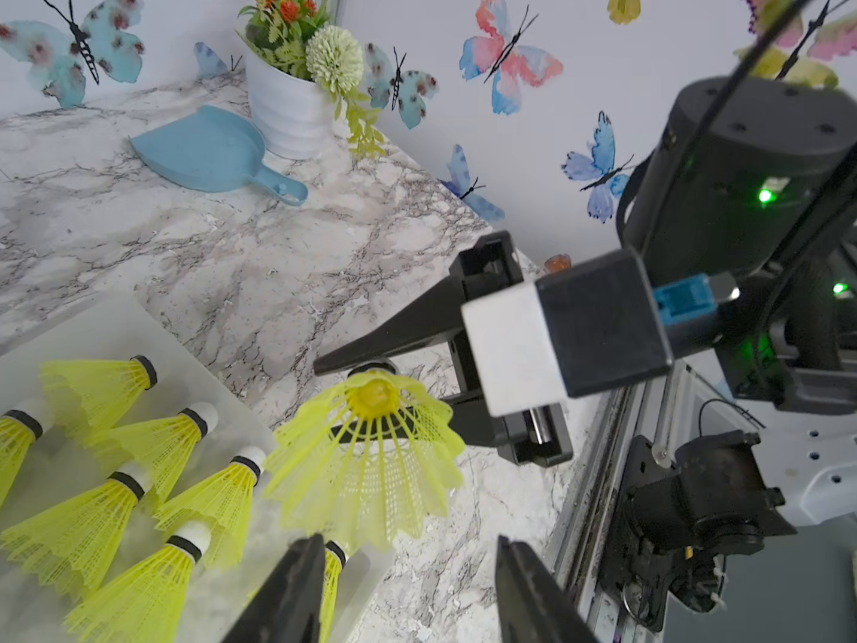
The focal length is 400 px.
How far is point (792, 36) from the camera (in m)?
0.417
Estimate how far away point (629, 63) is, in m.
0.504
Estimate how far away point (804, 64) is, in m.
0.423
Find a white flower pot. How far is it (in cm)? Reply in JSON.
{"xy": [291, 107], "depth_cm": 48.4}
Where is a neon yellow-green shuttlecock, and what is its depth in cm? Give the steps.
Pixel: (64, 543)
Endpoints: (68, 500), (107, 570)
Size in pixels = √((107 − 68)² + (570 − 500)²) = 80 px
Physical size ≈ 4.8 cm
Distance = focal length × physical size ÷ size in pixels = 400 × 4.8 ÷ 80 = 24.0 cm
